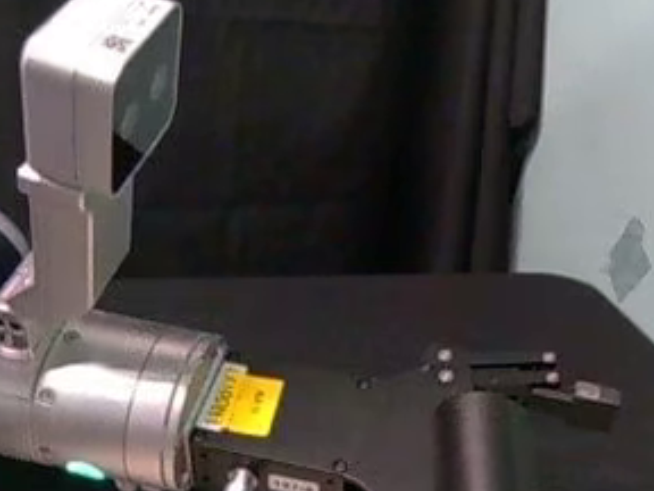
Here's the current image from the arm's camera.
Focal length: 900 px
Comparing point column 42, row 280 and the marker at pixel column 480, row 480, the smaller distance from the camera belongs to the marker at pixel column 480, row 480.
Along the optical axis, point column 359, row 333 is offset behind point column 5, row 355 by 39 cm.
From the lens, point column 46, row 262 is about 27 cm away.
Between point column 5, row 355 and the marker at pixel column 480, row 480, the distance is 20 cm.
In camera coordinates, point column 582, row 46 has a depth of 80 cm.
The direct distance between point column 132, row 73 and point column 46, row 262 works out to 8 cm.
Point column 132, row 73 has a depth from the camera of 22 cm.
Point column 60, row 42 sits 22 cm from the camera.
